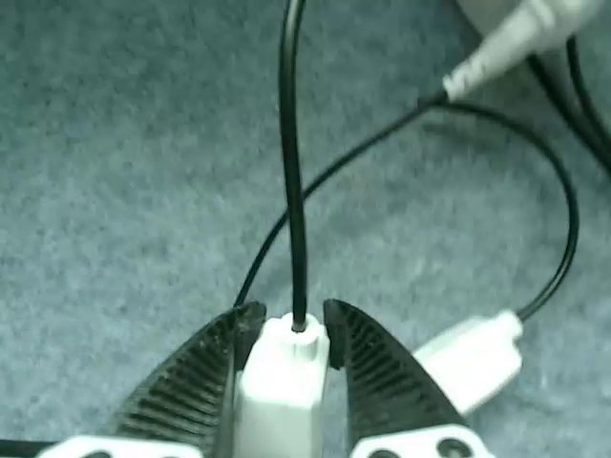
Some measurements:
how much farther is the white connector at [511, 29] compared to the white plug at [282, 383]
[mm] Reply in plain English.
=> My estimate is 46 millimeters.
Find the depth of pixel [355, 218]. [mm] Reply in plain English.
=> 195 millimeters or so.
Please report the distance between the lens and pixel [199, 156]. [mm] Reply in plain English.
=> The camera is 216 millimeters from pixel [199, 156].
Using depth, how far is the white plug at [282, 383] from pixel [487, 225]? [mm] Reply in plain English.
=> My estimate is 117 millimeters.
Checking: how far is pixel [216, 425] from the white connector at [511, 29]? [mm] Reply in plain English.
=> roughly 157 millimeters
